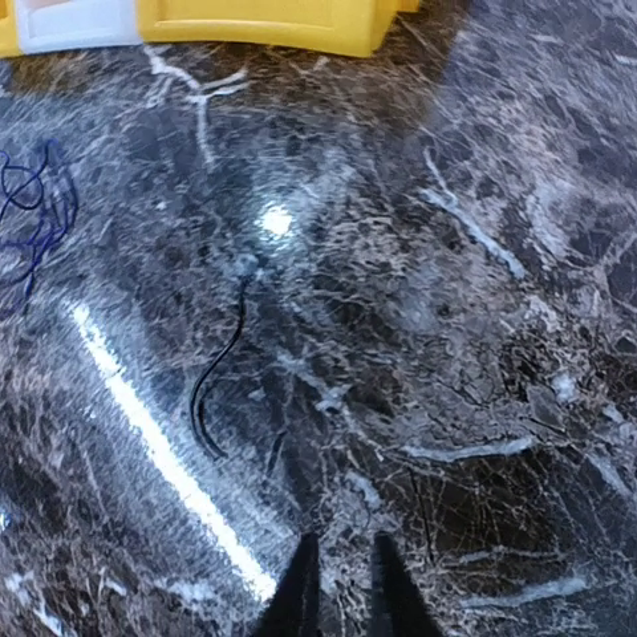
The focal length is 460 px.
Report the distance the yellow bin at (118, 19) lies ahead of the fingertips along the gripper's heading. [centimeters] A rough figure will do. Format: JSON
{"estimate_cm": 16}
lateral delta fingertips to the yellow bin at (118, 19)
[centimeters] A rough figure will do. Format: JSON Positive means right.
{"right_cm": -11}
